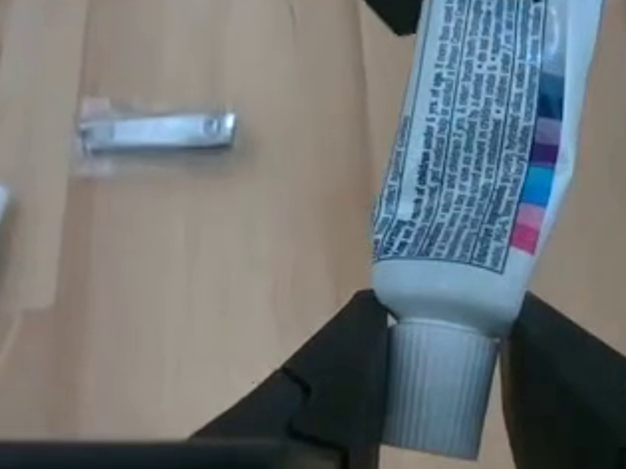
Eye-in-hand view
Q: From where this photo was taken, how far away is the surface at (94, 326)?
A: 27.1 centimeters.
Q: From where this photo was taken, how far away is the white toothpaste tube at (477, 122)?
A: 9.5 centimeters.
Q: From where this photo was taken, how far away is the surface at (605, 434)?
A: 6.2 centimeters.
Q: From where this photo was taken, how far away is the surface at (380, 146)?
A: 26.1 centimeters.
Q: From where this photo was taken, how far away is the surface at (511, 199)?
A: 9.1 centimeters.
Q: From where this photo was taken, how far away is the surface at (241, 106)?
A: 28.6 centimeters.
